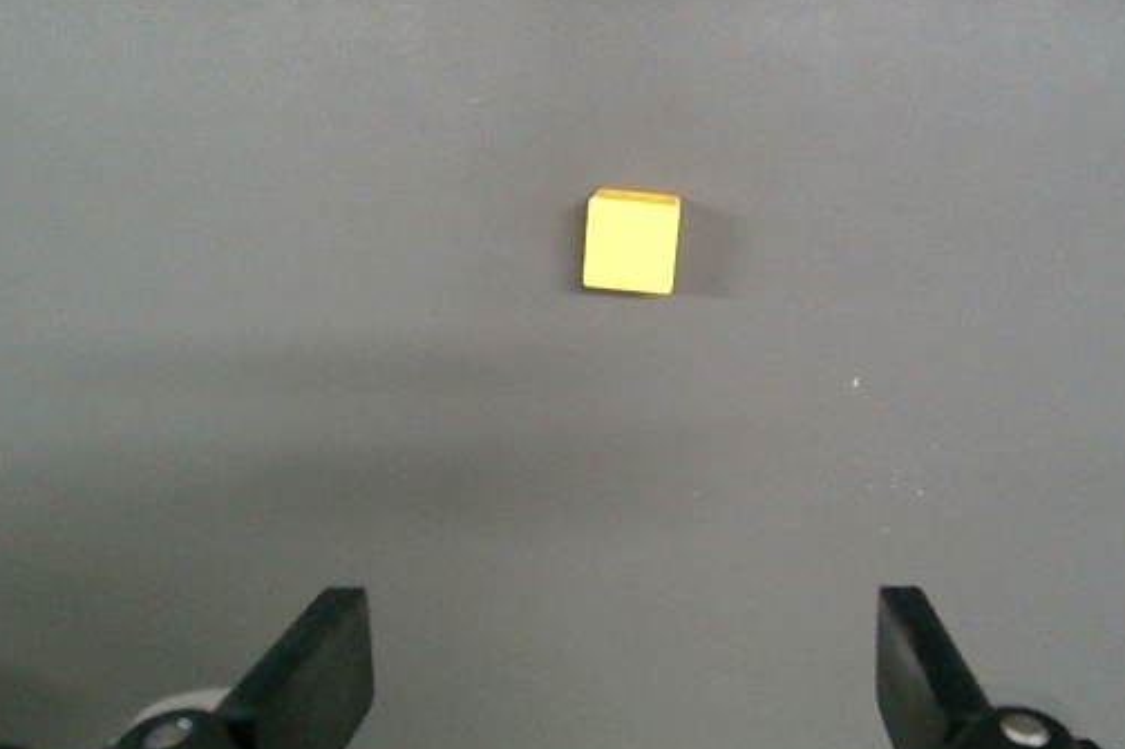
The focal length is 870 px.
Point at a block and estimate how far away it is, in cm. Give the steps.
Position in the image: (629, 251)
Edges: (627, 291), (636, 191)
Span in pixels = sqrt((636 - 627)**2 + (291 - 191)**2) = 100 px
Physical span ~ 5.5 cm
Distance = focal length * physical span / span in pixels = 870 * 5.5 / 100 = 47.9 cm
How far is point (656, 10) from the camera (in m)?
0.496
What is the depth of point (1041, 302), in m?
0.531
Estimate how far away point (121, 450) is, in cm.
56.0
